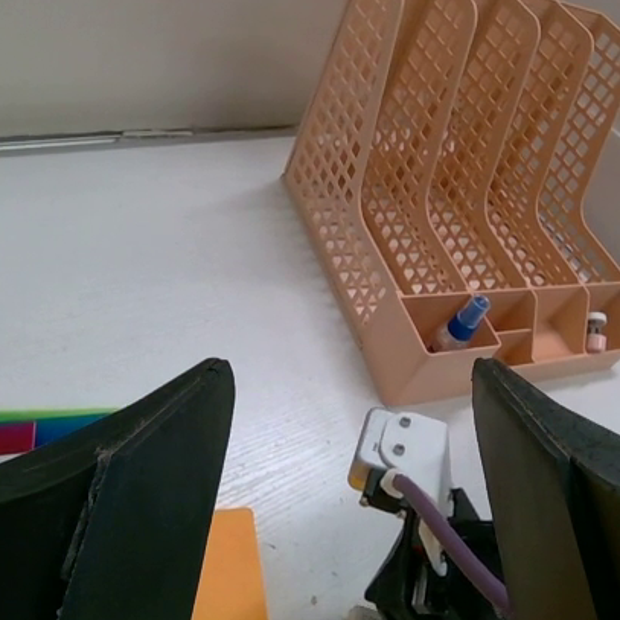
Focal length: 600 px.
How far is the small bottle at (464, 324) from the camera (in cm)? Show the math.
Actual size ≈ 6.5 cm
Edges: (436, 353), (488, 301)
Size in pixels = sqrt((488 - 436)^2 + (353 - 301)^2) = 74 px
Distance = focal length * actual size / size in pixels = 600 * 6.5 / 74 = 52.7 cm
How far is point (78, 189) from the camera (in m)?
0.58
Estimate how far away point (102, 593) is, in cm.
7.9
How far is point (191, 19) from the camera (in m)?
0.62
